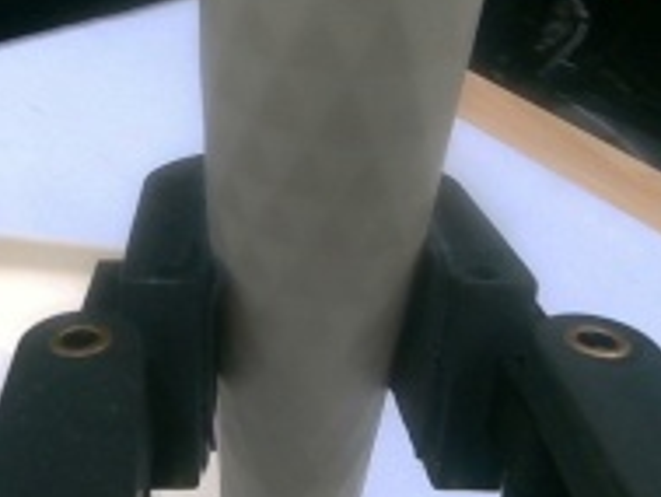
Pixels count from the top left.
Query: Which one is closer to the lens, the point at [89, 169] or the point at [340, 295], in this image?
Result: The point at [340, 295].
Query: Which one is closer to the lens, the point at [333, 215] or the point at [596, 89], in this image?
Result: The point at [333, 215].
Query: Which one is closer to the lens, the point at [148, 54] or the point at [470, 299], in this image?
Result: The point at [470, 299].
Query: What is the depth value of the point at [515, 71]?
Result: Around 74.1 in.
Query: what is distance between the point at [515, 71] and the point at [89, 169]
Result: Around 66.0 in.
